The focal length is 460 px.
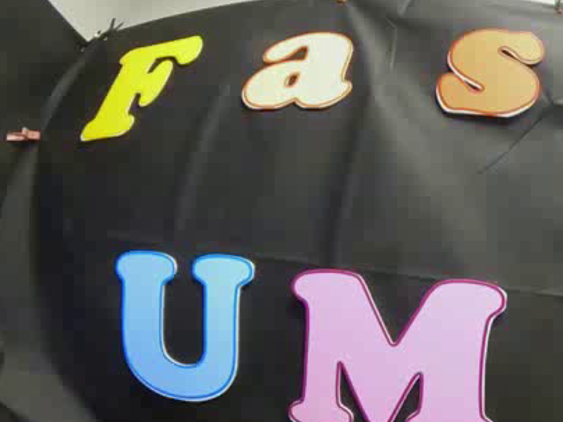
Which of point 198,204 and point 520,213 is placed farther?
point 198,204

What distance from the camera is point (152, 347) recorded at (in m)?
0.885

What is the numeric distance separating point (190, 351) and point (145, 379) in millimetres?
136

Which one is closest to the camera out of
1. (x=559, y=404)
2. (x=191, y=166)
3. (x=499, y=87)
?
(x=559, y=404)

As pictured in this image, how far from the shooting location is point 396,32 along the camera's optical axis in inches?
34.18

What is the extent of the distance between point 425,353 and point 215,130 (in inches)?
26.90

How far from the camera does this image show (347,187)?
765mm

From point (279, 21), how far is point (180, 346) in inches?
33.75

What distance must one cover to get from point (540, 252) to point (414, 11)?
657mm

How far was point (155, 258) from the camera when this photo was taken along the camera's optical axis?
3.099ft

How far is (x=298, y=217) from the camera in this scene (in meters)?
0.808

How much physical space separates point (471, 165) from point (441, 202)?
0.300 feet

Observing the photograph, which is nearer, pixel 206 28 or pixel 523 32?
pixel 523 32

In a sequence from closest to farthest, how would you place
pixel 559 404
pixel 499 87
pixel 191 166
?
1. pixel 559 404
2. pixel 499 87
3. pixel 191 166

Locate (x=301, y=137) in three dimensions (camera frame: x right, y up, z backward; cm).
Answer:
(2.9, 15.7, -85.9)

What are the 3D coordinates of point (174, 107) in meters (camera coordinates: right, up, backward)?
(-0.294, 0.291, -1.084)

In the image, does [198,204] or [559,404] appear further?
[198,204]

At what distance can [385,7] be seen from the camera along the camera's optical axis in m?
0.913

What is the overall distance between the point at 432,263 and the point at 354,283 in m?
0.132

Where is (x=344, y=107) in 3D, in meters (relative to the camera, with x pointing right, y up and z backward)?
(0.103, 0.220, -0.833)

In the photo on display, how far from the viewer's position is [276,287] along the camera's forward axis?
2.581 feet

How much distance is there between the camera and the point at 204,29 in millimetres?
1160

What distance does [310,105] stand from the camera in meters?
0.884
